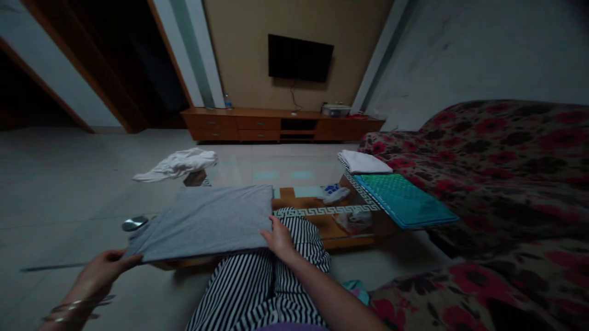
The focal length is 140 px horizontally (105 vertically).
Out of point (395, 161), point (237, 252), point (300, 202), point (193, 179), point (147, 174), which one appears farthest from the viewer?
point (395, 161)

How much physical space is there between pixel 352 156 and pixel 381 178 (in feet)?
0.765

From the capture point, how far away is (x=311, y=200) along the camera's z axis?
37.61 inches

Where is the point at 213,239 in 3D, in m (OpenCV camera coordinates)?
(-0.221, 0.243, 0.381)

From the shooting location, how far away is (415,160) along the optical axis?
1037 millimetres

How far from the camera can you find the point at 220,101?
5.758ft

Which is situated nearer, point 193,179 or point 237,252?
point 237,252

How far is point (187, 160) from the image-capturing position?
634 mm

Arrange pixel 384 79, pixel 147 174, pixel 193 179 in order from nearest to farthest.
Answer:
pixel 147 174, pixel 193 179, pixel 384 79

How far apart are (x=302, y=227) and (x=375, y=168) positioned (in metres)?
0.549

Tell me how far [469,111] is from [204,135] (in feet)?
8.363

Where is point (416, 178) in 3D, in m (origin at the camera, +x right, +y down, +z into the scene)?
(0.749, 0.065, 0.894)

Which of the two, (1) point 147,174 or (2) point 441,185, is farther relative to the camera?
(2) point 441,185

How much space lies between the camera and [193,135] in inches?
69.71

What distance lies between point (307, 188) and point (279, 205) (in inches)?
13.67

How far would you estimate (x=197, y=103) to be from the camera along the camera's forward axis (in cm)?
175.0

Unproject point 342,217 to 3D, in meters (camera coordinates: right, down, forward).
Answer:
(0.243, 0.330, 0.765)

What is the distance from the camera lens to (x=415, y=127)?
5.900ft

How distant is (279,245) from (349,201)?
0.804 m

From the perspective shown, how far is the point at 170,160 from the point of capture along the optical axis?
2.065 ft

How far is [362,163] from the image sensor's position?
77.8 centimetres

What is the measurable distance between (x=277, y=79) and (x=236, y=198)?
2021mm

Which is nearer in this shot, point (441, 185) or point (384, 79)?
point (441, 185)
